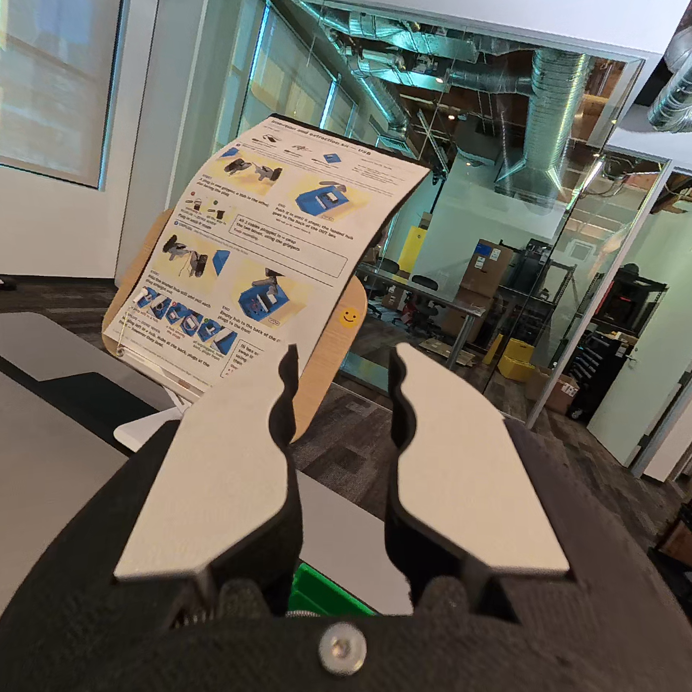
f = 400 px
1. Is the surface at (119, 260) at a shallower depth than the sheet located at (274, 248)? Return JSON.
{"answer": false}
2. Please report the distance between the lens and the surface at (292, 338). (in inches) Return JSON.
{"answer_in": 19.3}
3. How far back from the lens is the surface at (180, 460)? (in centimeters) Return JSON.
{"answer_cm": 8.2}
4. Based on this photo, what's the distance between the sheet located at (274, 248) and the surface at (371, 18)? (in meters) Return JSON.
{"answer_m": 3.767}
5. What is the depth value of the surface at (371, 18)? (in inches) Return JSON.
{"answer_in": 132.2}
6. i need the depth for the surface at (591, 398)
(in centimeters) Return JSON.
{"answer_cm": 450.6}
